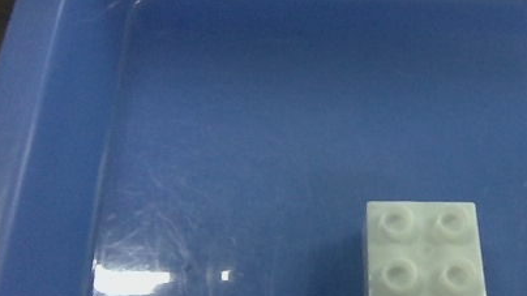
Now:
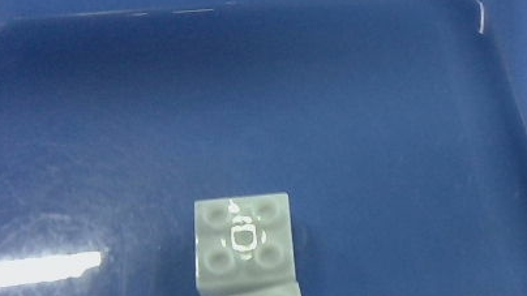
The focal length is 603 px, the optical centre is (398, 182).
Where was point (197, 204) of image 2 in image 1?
[370, 204]
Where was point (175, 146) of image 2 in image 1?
[331, 140]
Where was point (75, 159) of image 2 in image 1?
[220, 144]
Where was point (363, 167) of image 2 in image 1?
out of view
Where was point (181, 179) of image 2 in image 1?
[339, 178]
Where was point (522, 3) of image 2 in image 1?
out of view
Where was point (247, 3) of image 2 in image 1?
out of view
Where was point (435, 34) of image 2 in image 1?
out of view
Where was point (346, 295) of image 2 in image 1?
out of view
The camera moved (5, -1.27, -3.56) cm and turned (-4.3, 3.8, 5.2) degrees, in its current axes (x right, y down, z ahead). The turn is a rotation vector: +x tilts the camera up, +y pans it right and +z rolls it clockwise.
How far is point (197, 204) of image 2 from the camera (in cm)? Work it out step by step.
Match in image 1: (370, 204)
Lens distortion: small
Without the rotation = (370, 204) rotated by (4.3, -3.8, -5.2) degrees = (330, 163)
Shift in x = 330 - 197 = 133 px
Pixels from centre = 330 - 398 = -68 px
Depth = (focal length · move right - pixels from centre · move ahead) / shift = (603 · 5 - (-68) · (-3.56)) / 133 = (3015 - 242.08) / 133 = 2772.92 / 133 = 20.8 cm
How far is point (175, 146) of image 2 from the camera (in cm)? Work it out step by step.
Match in image 1: (331, 140)
Lens distortion: small
Without the rotation = (331, 140) rotated by (4.3, -3.8, -5.2) degrees = (284, 102)
Shift in x = 284 - 175 = 109 px
Pixels from centre = 284 - 398 = -114 px
Depth = (focal length · move right - pixels from centre · move ahead) / shift = (603 · 5 - (-114) · (-3.56)) / 109 = (3015 - 405.84) / 109 = 2609.16 / 109 = 23.9 cm
